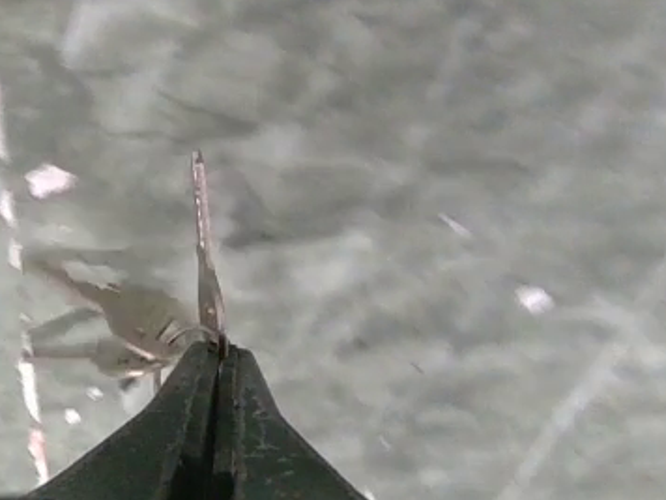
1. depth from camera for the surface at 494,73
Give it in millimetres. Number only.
166
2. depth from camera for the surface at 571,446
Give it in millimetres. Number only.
220
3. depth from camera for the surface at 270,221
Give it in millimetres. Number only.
172
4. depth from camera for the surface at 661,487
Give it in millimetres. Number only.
233
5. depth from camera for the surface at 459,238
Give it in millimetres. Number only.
183
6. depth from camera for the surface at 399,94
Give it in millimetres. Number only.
164
